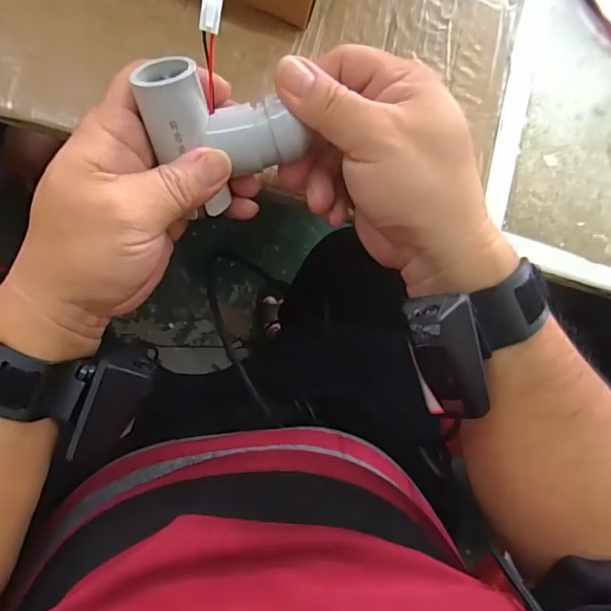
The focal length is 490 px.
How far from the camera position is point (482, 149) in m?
0.370

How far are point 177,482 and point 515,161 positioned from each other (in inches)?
12.93

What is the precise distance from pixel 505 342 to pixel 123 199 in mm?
205

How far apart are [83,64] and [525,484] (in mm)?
375

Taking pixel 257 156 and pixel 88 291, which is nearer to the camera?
pixel 88 291

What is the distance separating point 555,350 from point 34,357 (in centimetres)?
27.2

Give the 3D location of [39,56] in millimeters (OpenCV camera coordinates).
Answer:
(-168, -155, 324)

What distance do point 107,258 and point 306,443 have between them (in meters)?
0.188

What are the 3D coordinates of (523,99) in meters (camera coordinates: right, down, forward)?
(0.161, -0.150, 0.381)

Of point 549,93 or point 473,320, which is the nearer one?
point 473,320

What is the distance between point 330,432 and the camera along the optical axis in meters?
0.368

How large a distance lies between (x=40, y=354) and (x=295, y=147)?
0.554 feet

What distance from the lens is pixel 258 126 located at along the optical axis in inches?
10.14

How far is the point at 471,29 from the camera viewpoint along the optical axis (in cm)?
37.8

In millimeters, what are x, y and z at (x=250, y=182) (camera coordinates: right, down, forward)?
(-32, -69, 290)

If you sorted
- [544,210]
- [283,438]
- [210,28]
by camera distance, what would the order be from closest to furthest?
1. [210,28]
2. [283,438]
3. [544,210]

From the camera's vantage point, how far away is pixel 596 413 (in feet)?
0.872

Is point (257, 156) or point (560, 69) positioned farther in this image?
point (560, 69)

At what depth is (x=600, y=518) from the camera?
25.6 cm

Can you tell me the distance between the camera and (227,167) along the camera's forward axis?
25.6 centimetres

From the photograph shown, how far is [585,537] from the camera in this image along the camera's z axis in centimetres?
25.9

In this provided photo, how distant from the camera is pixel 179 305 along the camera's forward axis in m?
1.053

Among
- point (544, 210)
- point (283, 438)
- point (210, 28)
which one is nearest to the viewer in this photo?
point (210, 28)
